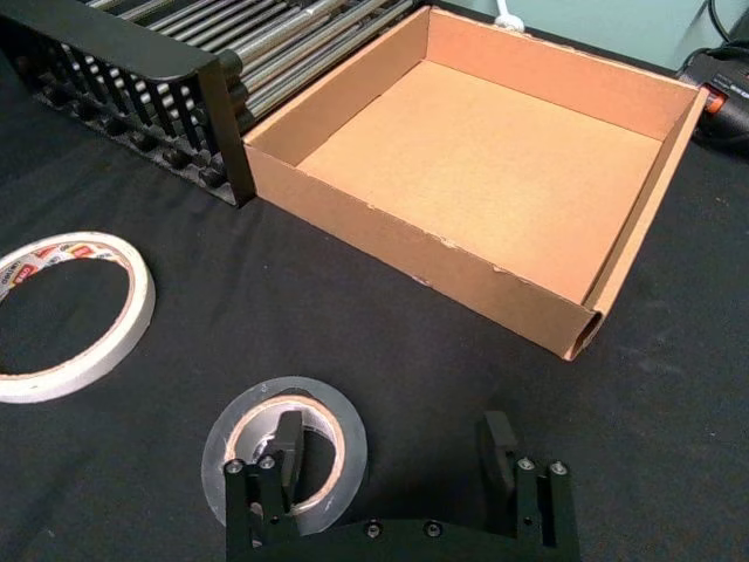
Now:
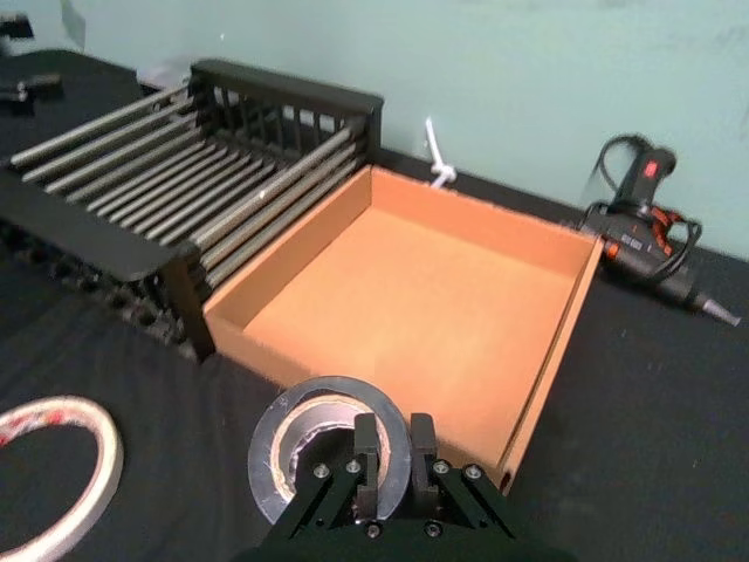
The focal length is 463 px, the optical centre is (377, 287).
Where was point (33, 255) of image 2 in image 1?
[53, 96]
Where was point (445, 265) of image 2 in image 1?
[511, 120]
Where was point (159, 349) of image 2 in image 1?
[194, 191]
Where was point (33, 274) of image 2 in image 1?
[54, 116]
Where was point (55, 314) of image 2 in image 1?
[80, 155]
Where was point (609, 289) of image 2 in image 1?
[703, 152]
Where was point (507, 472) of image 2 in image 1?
[597, 313]
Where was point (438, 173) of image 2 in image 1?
[503, 24]
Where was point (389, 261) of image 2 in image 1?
[447, 115]
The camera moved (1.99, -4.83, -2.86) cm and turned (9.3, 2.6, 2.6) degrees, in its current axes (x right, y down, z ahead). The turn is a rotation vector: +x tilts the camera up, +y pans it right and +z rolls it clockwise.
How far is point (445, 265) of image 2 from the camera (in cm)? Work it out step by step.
Same point in image 1: (511, 120)
Lens distortion: small
With the camera's turn undone = (511, 120) rotated by (-9.3, -2.6, -2.6) degrees = (478, 197)
Parallax in y = 197 − 265 = -68 px
Pixels from centre = 197 − 287 = -90 px
Depth = (focal length × move down − pixels from centre × move ahead) / parallax = (463 × (-4.83) − (-90) × (-2.86)) / (-68) = (-2236.29 − 257.4) / (-68) = -2493.69 / (-68) = 36.7 cm
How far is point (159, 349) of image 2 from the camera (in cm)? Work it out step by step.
Same point in image 1: (194, 191)
Lens distortion: small
With the camera's turn undone = (194, 191) rotated by (-9.3, -2.6, -2.6) degrees = (170, 275)
Parallax in y = 275 − 349 = -74 px
Pixels from centre = 275 − 287 = -12 px
Depth = (focal length × move down − pixels from centre × move ahead) / parallax = (463 × (-4.83) − (-12) × (-2.86)) / (-74) = (-2236.29 − 34.32) / (-74) = -2270.61 / (-74) = 30.7 cm
